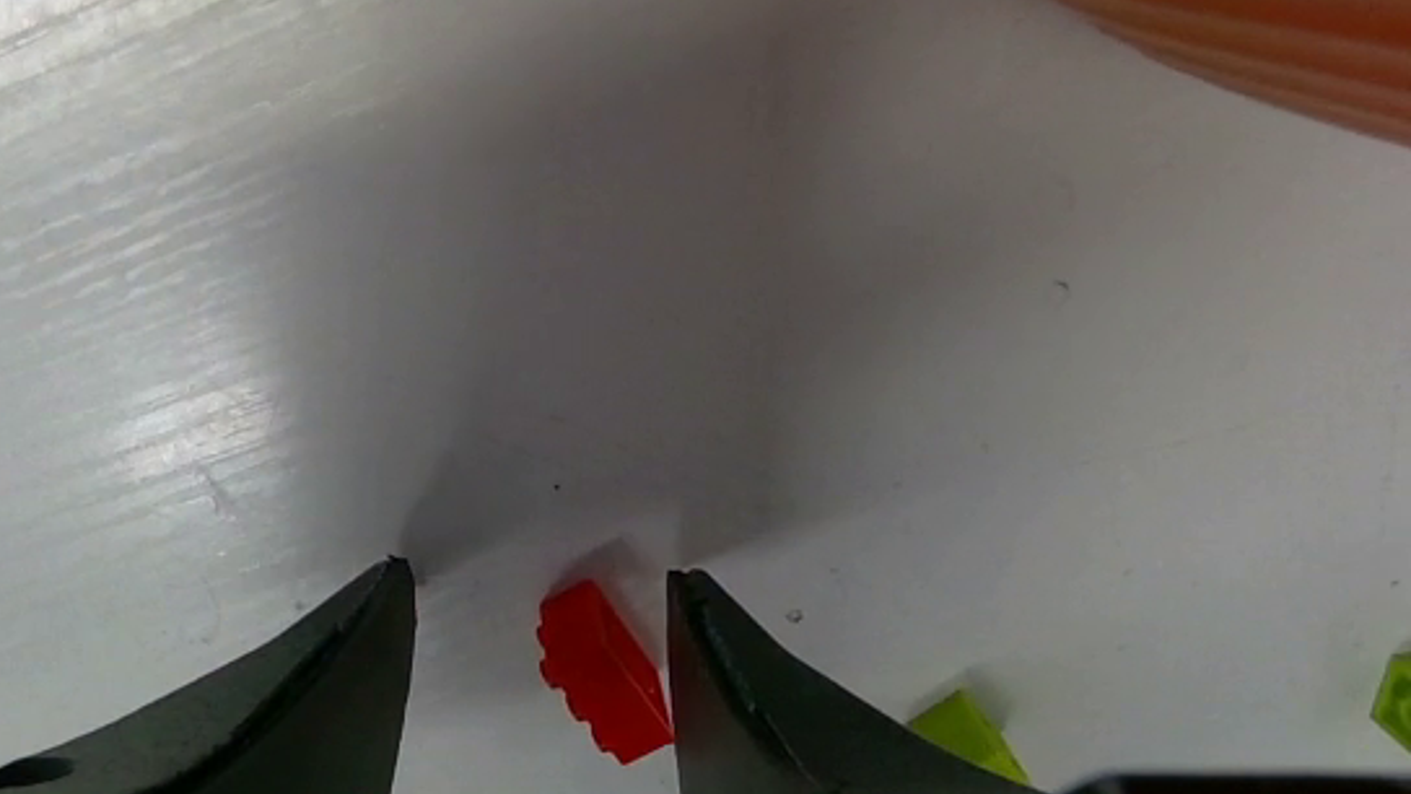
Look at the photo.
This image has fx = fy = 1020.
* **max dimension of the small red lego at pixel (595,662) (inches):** 1.1
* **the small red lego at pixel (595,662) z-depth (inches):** 5.9
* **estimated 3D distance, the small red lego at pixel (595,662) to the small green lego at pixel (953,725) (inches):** 2.7
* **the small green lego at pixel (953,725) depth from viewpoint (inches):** 6.9
